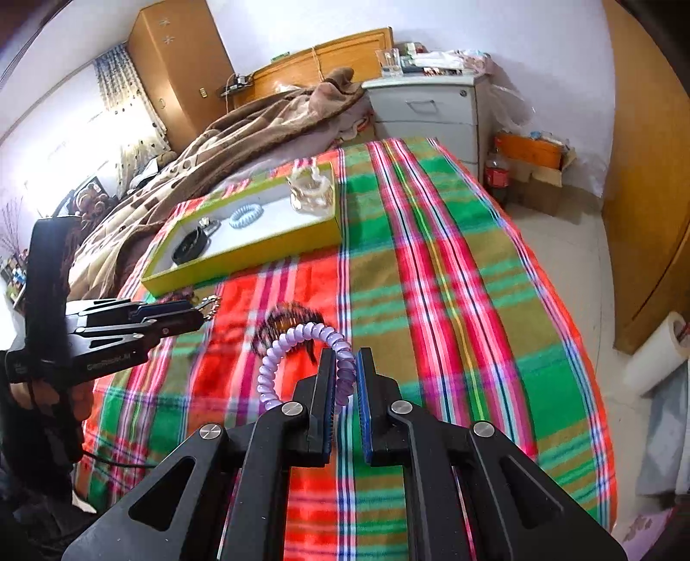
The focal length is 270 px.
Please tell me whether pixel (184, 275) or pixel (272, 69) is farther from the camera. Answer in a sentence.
When pixel (184, 275) and pixel (272, 69) are compared by camera distance, the farther is pixel (272, 69).
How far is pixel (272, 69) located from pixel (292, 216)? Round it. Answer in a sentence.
Measured in 3D, the distance from pixel (272, 69) to pixel (292, 216) is 172 cm.
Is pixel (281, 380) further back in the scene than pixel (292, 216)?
Nope.
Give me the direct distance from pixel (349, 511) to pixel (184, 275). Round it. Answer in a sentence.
Pixel (349, 511) and pixel (184, 275) are 29 cm apart.
